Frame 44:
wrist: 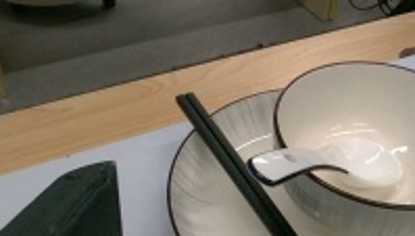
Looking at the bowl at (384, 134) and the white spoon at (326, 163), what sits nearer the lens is the white spoon.
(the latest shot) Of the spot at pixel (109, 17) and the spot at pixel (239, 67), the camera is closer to the spot at pixel (239, 67).
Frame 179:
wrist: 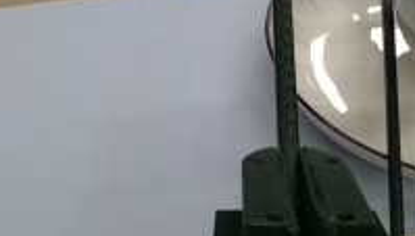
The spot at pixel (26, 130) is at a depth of 23.4 centimetres.
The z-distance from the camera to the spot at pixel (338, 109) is 22.1 centimetres.
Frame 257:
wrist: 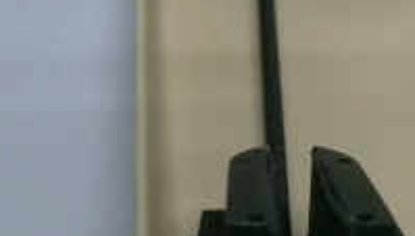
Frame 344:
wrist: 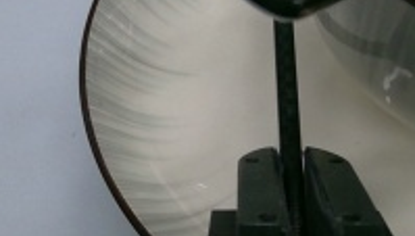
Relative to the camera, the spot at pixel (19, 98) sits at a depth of 16.5 centimetres.
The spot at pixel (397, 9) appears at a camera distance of 7.4 centimetres.
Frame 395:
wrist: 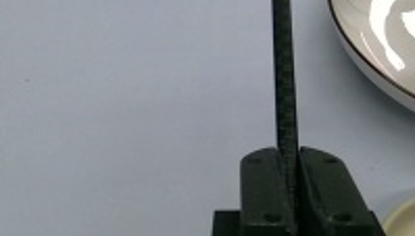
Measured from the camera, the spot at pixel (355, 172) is 20.3 centimetres away.
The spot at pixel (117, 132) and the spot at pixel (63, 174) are 3.3 centimetres apart.
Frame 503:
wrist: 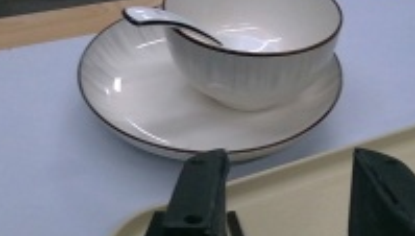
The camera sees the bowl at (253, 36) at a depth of 33.8 centimetres.
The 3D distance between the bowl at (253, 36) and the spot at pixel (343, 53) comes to 9.8 centimetres.
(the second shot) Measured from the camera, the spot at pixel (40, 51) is 27.5 centimetres away.
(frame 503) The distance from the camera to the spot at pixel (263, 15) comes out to 33.8 centimetres.
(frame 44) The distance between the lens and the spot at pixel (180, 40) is 161.0 centimetres.
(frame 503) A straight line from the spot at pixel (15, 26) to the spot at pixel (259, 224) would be 33.2 centimetres long.
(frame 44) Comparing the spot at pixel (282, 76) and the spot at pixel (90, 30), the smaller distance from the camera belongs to the spot at pixel (282, 76).
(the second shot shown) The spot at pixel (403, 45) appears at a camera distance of 24.7 centimetres.
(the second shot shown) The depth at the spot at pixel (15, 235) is 19.4 centimetres.
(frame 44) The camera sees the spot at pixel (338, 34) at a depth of 47.9 centimetres.
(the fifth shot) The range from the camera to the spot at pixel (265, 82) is 24.4 centimetres.
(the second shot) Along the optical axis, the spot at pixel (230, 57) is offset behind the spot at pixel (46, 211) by 6.2 centimetres.
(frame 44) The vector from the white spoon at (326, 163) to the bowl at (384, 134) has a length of 8.2 centimetres.
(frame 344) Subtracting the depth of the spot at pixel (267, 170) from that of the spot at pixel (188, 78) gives 5.6 centimetres.
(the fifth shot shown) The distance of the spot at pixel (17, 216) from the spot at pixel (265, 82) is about 13.7 centimetres.
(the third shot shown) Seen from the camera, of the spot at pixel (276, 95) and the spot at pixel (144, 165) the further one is the spot at pixel (276, 95).
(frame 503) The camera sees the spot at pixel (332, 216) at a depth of 25.2 centimetres.
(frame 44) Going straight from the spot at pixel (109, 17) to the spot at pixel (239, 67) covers 140.1 centimetres.
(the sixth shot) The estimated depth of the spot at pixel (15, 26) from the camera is 45.7 centimetres.
